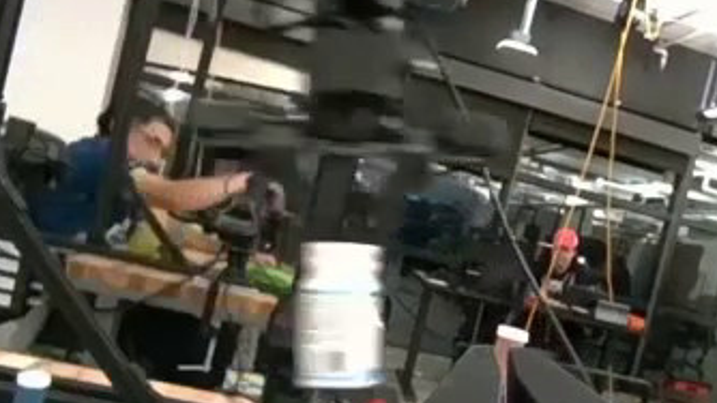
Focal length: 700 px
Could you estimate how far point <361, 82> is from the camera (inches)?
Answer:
16.5in
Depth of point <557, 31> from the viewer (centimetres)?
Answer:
458.2cm
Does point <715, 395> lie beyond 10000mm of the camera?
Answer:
No
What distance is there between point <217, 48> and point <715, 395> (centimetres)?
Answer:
392.0cm
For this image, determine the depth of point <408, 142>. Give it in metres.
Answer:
0.429m
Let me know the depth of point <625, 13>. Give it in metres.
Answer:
4.408m
